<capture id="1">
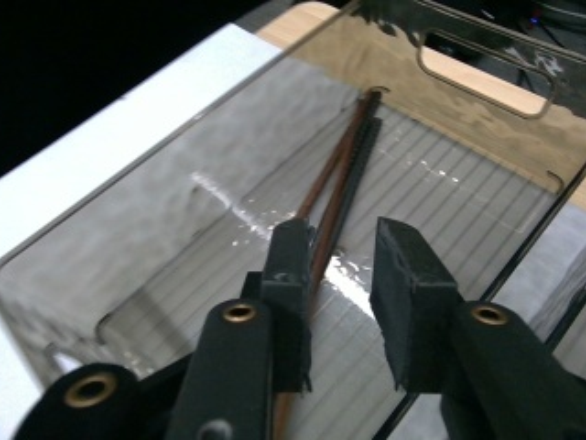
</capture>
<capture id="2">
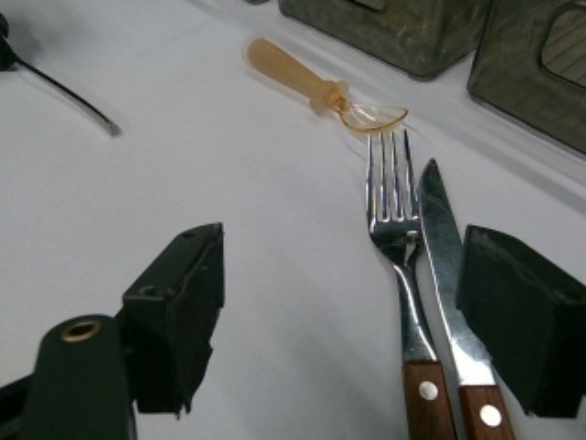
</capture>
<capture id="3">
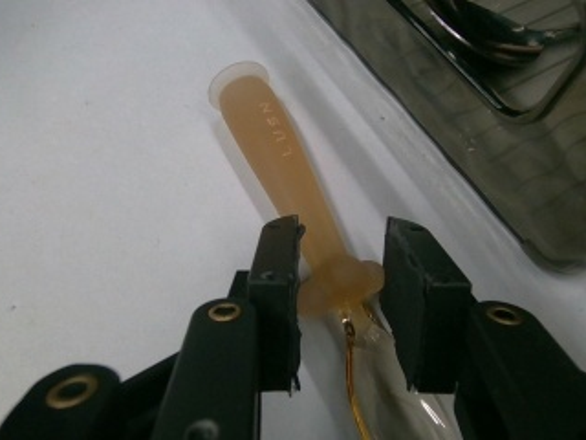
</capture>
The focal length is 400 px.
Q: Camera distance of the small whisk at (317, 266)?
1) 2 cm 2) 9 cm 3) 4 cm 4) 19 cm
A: 2
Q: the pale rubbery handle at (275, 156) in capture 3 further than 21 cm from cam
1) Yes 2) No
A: 2
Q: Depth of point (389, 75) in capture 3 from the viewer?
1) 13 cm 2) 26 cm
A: 1
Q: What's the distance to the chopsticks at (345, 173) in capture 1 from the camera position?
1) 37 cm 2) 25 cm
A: 2
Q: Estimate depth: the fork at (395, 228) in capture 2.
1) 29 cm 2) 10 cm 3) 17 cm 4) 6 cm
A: 3
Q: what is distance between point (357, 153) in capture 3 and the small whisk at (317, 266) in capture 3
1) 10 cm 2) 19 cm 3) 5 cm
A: 3
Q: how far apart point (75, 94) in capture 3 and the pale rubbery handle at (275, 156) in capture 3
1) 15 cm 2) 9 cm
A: 2
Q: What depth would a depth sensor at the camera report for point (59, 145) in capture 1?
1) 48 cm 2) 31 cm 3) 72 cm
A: 2
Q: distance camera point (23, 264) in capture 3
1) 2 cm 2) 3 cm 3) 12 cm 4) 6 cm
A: 3
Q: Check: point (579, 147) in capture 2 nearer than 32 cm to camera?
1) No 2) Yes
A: 2
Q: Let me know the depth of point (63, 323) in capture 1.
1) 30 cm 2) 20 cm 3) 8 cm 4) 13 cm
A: 2
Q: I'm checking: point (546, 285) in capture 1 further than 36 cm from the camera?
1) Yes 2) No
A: 2
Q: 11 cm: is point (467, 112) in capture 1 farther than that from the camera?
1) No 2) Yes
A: 2
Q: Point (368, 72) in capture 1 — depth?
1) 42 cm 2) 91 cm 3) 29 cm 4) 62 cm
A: 3
